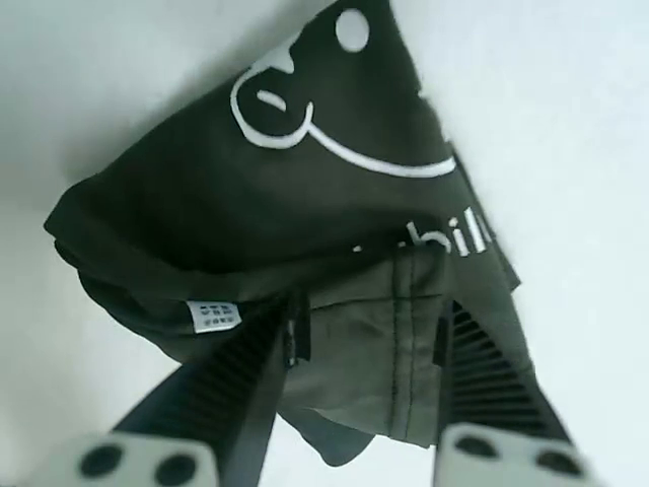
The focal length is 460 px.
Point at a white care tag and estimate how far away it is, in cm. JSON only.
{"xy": [210, 317], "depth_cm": 16.7}
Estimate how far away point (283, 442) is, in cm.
23.3
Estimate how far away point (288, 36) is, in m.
0.158
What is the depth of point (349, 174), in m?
0.160
